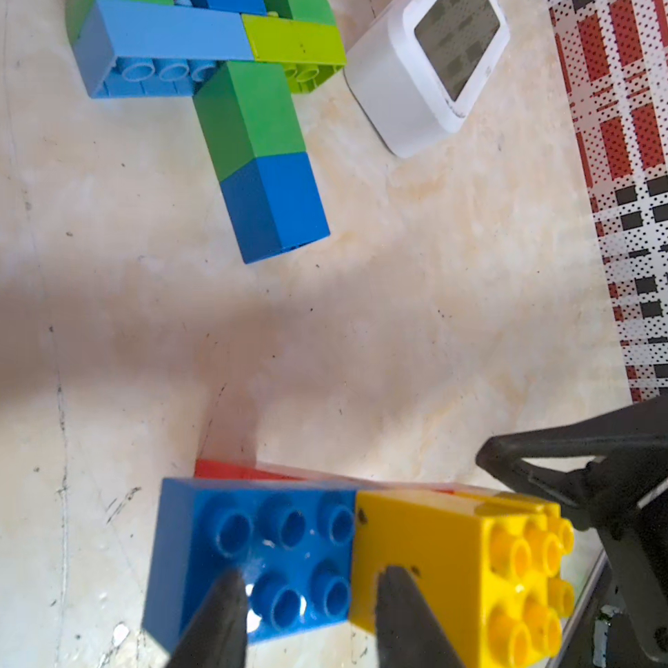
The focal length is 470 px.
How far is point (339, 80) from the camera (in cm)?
28.9
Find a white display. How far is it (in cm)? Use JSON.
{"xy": [424, 58], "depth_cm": 26.6}
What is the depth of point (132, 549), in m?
0.181
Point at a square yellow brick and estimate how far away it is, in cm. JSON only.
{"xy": [479, 550], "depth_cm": 10.0}
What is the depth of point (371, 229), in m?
0.293
